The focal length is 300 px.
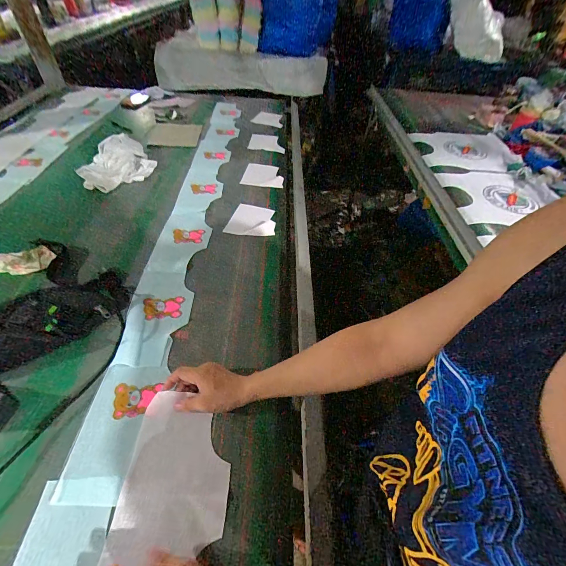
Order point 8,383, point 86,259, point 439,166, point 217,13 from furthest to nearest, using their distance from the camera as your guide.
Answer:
point 217,13, point 439,166, point 86,259, point 8,383

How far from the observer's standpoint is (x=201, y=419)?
49.0 centimetres

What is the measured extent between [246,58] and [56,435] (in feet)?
7.225

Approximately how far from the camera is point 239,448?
476 millimetres

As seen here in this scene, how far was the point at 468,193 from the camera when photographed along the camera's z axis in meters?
1.016

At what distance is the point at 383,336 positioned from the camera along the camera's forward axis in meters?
0.404

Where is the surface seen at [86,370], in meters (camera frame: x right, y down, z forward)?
(-0.362, 0.162, 0.547)

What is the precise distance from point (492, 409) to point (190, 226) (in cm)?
77.7

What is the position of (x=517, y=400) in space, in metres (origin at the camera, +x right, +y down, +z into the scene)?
(0.183, 0.092, 0.232)

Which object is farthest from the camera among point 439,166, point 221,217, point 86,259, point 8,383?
point 439,166

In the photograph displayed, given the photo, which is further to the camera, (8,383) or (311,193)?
(311,193)

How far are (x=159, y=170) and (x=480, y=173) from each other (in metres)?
1.149

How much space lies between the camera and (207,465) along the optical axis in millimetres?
457

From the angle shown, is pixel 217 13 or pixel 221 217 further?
pixel 217 13

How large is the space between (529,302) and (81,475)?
600mm

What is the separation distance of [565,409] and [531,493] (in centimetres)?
6.4

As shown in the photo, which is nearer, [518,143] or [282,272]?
[282,272]

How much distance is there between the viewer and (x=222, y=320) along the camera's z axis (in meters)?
0.664

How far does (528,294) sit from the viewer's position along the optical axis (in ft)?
0.749

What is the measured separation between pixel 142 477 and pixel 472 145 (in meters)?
1.567

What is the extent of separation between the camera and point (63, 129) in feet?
3.770

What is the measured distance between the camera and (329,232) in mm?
2256

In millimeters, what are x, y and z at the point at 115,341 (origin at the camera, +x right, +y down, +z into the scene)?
(-331, 115, 587)
